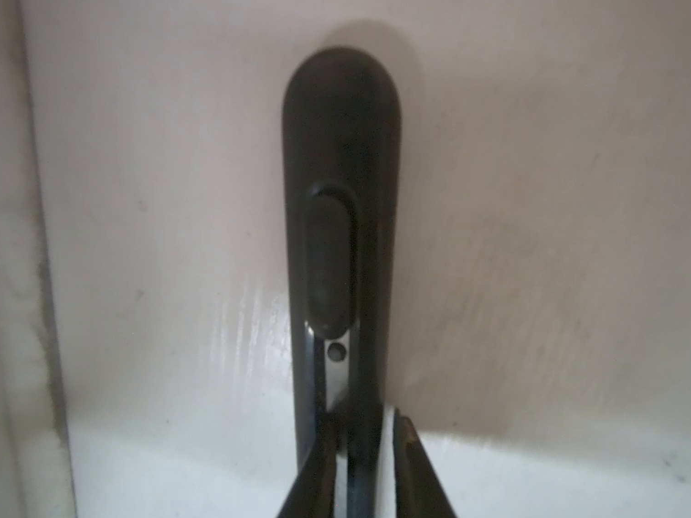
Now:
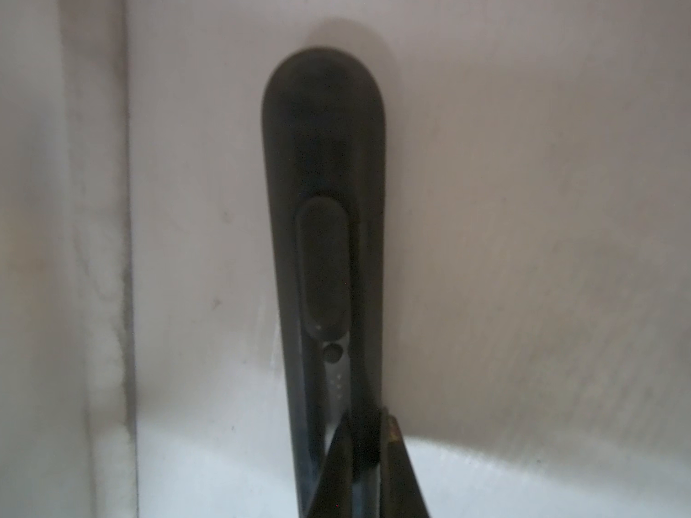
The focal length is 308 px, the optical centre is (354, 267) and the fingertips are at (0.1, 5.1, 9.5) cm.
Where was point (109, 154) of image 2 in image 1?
[12, 144]
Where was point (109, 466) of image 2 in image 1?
[39, 474]
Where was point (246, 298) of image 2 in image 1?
[170, 287]
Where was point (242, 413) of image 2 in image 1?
[176, 406]
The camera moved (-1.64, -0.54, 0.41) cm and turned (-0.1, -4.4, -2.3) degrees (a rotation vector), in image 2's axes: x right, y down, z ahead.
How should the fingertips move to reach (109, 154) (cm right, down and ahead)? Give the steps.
Same point in image 1: (12, 144)
Lens distortion: small
Corrected for the turn = (12, 144) rotated by (0.1, 4.4, 2.3) degrees = (65, 141)
Parallax in x = 65 - 109 = -44 px
Pixels from centre = 65 - 354 = -289 px
Depth = (focal length × move right - pixels from centre × move ahead) / parallax = (308 × (-1.64) - (-289) × 0.41) / (-44) = (-505.12 - (-118.49)) / (-44) = -386.63 / (-44) = 8.8 cm
Right of the camera ≈ -7.0 cm
Down from the camera ≈ -3.0 cm
Offset = (right, down, depth) - fingertips = (-7.0, -3.0, 8.8) - (0.1, 5.1, 9.5) = (-7.1, -8.1, -0.7) cm
Between the fingers? no
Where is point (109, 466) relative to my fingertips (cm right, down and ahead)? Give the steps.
Same point in image 1: (39, 474)
Lens distortion: small
Corrected for the turn = (39, 474) rotated by (0.1, 4.4, 2.3) degrees = (77, 447)
Parallax in x = 77 - 109 = -32 px
Pixels from centre = 77 - 354 = -277 px
Depth = (focal length × move right - pixels from centre × move ahead) / parallax = (308 × (-1.64) - (-277) × 0.41) / (-32) = (-505.12 - (-113.57)) / (-32) = -391.55 / (-32) = 12.2 cm
Right of the camera ≈ -9.8 cm
Down from the camera ≈ 7.4 cm
Offset = (right, down, depth) - fingertips = (-9.8, 7.4, 12.2) - (0.1, 5.1, 9.5) = (-9.9, 2.3, 2.7) cm
Between the fingers? no
